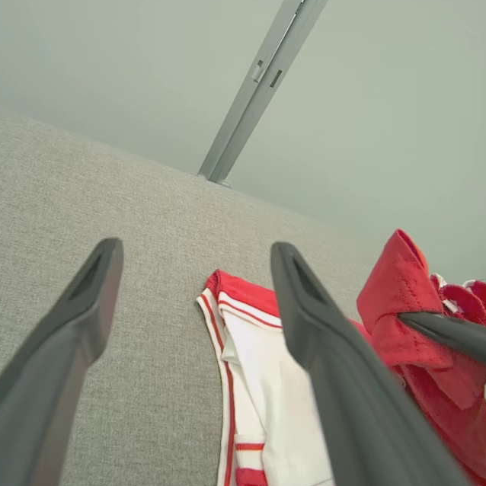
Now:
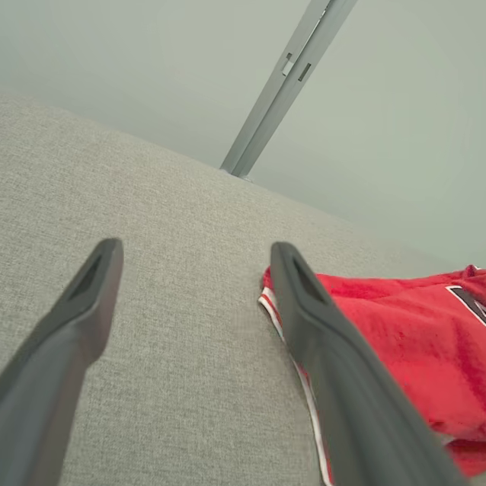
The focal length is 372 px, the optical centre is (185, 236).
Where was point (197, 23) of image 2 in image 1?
[169, 32]
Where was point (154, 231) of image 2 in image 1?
[126, 237]
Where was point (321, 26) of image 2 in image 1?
[289, 33]
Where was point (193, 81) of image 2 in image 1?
[168, 89]
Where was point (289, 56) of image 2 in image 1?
[260, 63]
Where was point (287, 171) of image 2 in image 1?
[263, 174]
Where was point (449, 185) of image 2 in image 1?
[420, 183]
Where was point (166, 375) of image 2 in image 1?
[137, 373]
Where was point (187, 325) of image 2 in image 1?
[158, 326]
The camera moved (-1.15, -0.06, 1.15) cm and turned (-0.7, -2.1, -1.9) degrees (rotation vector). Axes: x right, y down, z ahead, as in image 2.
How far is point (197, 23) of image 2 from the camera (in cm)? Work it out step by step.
Match in image 1: (169, 32)
Lens distortion: small
Corrected for the turn = (169, 32) rotated by (0.7, 2.1, 1.9) degrees = (189, 26)
Shift in x = 189 − 197 = -8 px, too small to triangulate
Depth ≈ 58.4 cm
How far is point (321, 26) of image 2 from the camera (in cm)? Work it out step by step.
Match in image 1: (289, 33)
Lens distortion: too large to triangulate
Depth ≈ 60.9 cm
